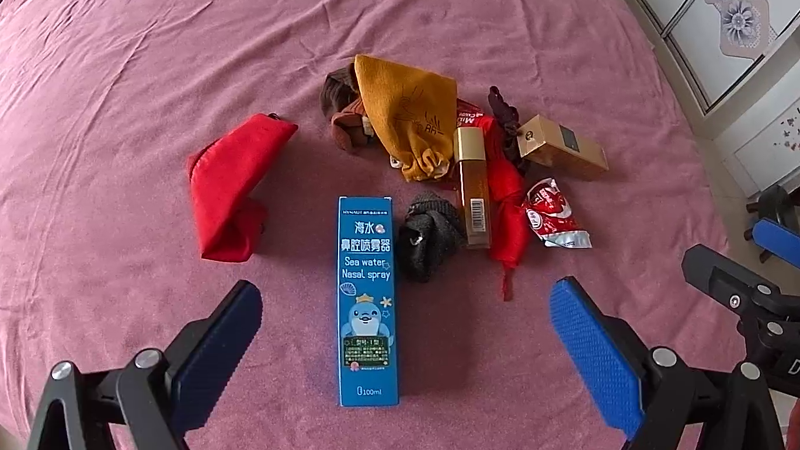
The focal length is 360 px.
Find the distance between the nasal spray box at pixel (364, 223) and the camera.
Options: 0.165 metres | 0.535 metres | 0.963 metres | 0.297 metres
0.297 metres

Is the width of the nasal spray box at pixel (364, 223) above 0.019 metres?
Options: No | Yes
Yes

